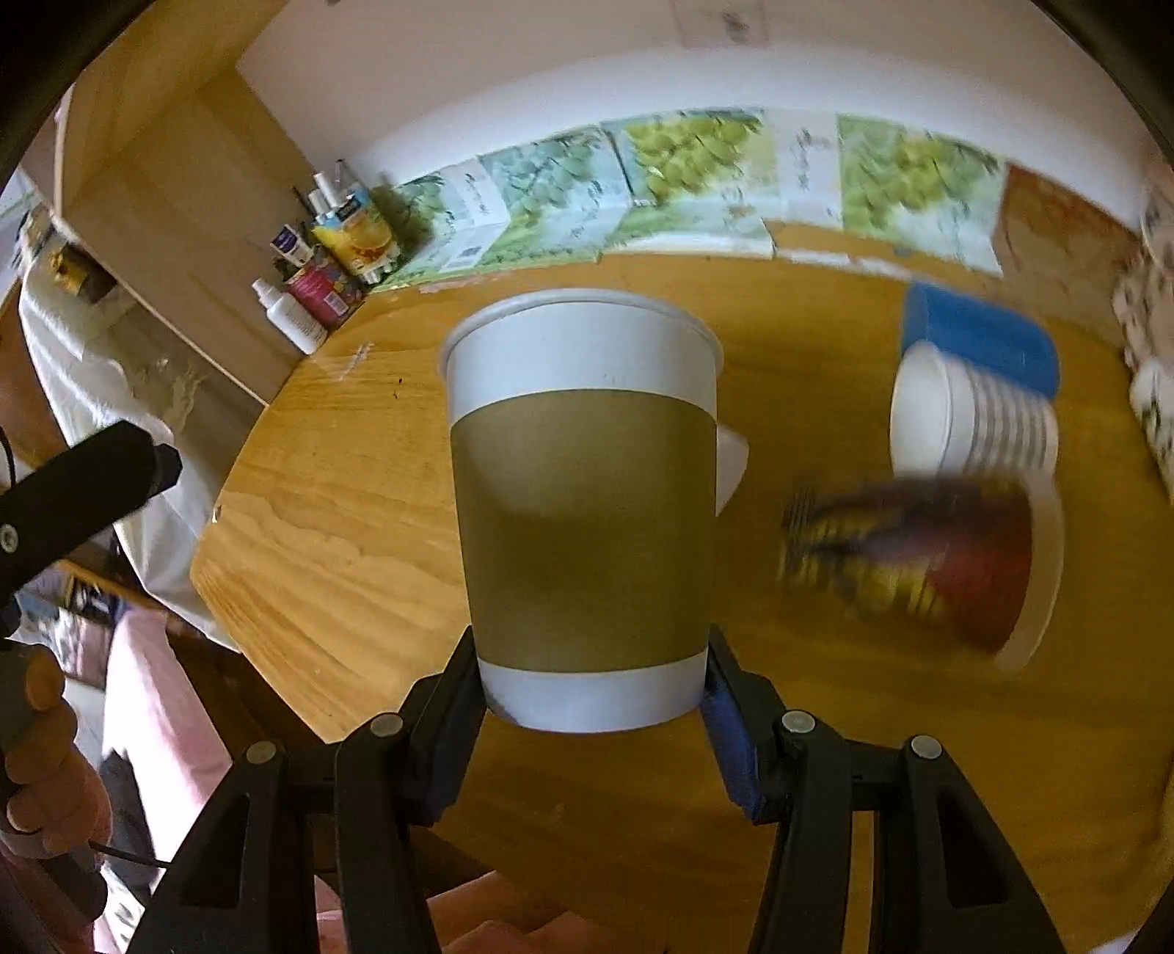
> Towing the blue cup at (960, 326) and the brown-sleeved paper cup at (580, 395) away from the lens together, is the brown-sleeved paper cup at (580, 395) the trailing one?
yes
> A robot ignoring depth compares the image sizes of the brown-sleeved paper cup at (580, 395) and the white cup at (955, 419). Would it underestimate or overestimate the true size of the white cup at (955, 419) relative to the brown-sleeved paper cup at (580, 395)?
underestimate
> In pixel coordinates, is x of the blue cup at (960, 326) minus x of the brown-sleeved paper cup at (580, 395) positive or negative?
positive
